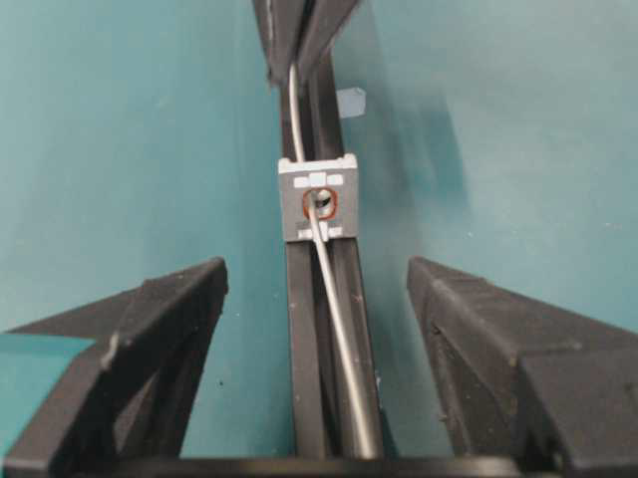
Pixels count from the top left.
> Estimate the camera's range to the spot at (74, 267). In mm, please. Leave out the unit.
215
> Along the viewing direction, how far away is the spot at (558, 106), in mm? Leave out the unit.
270
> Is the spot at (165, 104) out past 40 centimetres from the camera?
No
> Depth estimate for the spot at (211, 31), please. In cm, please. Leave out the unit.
30.2
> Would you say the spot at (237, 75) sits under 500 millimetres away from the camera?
Yes
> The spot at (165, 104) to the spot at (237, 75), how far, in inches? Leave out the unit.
1.4
